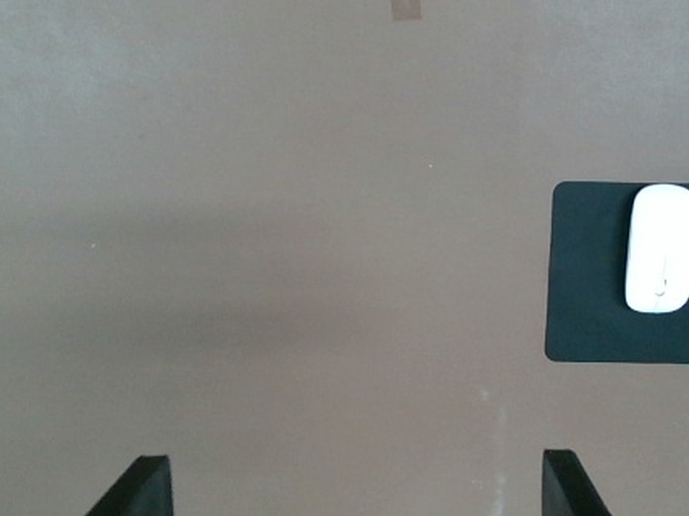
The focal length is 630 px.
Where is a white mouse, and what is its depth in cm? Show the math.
Position in the image: (665, 211)
Edges: (658, 312), (669, 185)
Span in pixels = sqrt((669 - 658)**2 + (312 - 185)**2) = 127 px
Physical span ~ 11.1 cm
Depth = focal length * physical span / span in pixels = 630 * 11.1 / 127 = 55.1 cm
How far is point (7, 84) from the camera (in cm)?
53.7
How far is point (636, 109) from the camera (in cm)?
52.7
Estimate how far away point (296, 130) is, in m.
0.537
